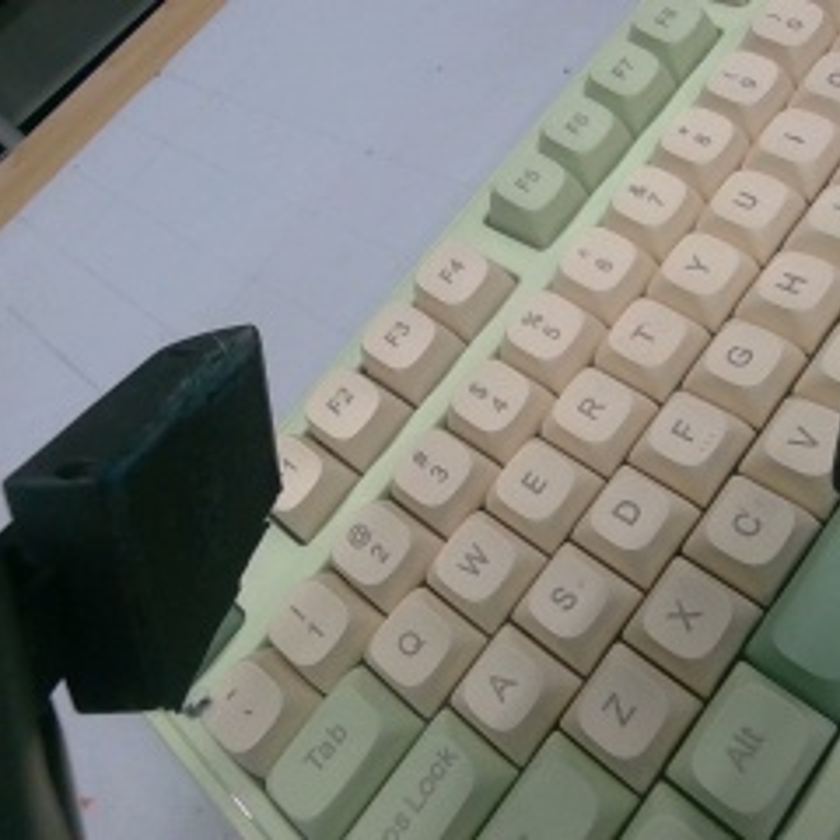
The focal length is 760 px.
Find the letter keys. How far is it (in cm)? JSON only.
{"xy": [600, 460], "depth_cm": 14.8}
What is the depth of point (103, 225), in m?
0.299
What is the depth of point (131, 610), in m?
0.071
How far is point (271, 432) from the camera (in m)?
0.102
